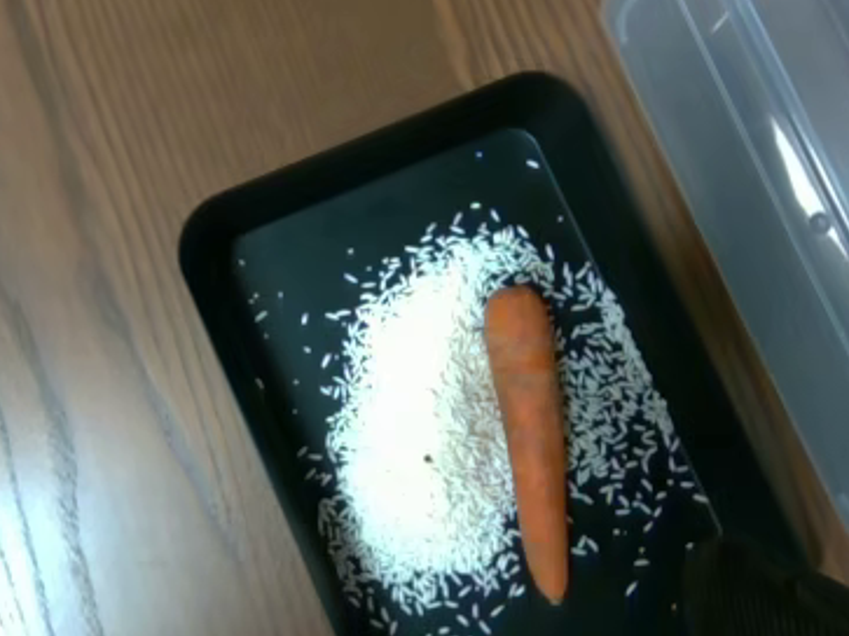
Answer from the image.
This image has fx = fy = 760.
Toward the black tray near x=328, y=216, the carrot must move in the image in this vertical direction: up.
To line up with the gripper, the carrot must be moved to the left in this image.
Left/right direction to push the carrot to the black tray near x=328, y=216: left.
